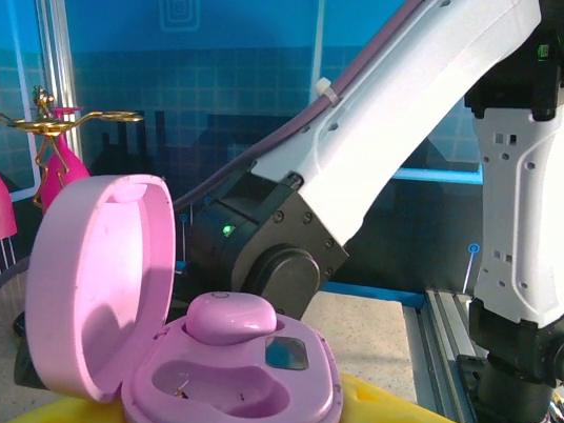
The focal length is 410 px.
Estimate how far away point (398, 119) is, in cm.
22.0
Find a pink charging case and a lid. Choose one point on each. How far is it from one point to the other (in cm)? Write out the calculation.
Pink charging case: at (228, 388), depth ≈ 7.6 cm
Lid: at (99, 281), depth ≈ 8.1 cm
Gap in the image plane ≈ 3.2 cm
Depth gap = 8.1 − 7.6 = 0.5 cm
Straight-line distance = √(gap in the image plane² + depth gap²) = √(3.2² + 0.5²) = 3.2 cm
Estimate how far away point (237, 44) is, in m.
0.70
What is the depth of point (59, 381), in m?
0.06
